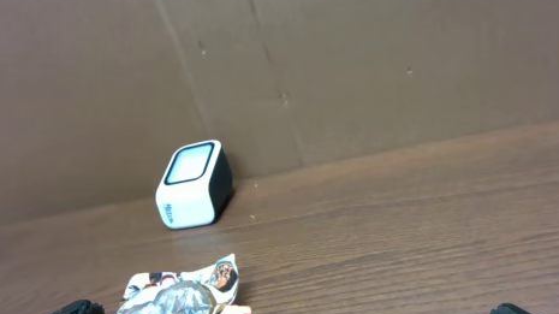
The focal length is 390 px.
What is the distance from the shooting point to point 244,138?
0.67 metres

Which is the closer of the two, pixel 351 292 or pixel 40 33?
pixel 351 292

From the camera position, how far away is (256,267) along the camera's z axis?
44.0 cm

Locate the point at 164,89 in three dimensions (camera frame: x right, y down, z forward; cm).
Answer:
(-19.1, -11.1, 67.0)

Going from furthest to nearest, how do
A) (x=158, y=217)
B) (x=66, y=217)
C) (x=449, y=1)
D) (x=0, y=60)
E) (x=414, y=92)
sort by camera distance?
(x=66, y=217)
(x=0, y=60)
(x=158, y=217)
(x=414, y=92)
(x=449, y=1)

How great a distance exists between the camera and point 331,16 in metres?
0.56

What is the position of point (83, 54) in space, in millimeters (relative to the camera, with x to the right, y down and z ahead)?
(-327, -170, 680)

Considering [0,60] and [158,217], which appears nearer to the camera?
[158,217]

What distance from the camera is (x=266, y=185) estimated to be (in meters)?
0.64

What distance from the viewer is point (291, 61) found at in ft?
1.97

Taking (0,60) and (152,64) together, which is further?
(0,60)

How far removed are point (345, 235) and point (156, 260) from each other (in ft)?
0.86

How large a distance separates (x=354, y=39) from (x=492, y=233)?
330mm

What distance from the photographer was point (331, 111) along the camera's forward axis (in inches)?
24.22

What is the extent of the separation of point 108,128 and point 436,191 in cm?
57.7

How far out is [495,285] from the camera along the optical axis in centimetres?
30.8

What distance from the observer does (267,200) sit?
1.935ft

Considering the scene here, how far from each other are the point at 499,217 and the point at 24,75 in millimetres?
790

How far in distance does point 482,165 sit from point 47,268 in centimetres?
65.0

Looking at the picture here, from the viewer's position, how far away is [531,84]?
52.9cm

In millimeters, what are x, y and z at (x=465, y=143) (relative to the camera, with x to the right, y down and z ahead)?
(274, -19, 558)

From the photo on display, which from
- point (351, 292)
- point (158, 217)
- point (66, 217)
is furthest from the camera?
point (66, 217)

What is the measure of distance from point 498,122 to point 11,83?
0.84 m
